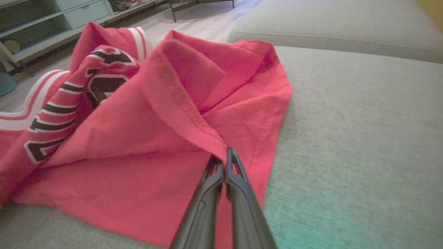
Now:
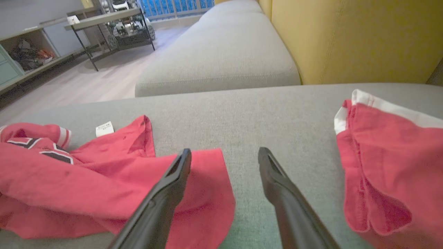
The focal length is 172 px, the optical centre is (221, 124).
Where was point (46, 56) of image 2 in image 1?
[133, 0]
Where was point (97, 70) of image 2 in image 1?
[175, 20]
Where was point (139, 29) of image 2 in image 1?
out of view
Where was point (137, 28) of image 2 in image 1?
out of view
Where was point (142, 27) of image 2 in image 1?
out of view
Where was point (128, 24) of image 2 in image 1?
out of view
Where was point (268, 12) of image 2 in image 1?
out of view
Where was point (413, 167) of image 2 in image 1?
out of view
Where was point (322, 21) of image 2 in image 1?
out of view
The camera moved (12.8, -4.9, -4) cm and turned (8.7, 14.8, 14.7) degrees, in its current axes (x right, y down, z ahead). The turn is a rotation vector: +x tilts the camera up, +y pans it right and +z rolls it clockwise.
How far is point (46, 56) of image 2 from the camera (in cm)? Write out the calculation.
In image 1: (133, 0)
Lens distortion: too large to triangulate
Depth by eye: about 177.8 cm
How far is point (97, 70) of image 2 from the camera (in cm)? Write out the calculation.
In image 1: (175, 20)
Lens distortion: small
Corrected for the turn = (175, 20) rotated by (-8.7, -14.8, -14.7) degrees = (105, 63)
Shift in x = 105 - 97 = 8 px, too small to triangulate
Depth by eye: about 174.3 cm
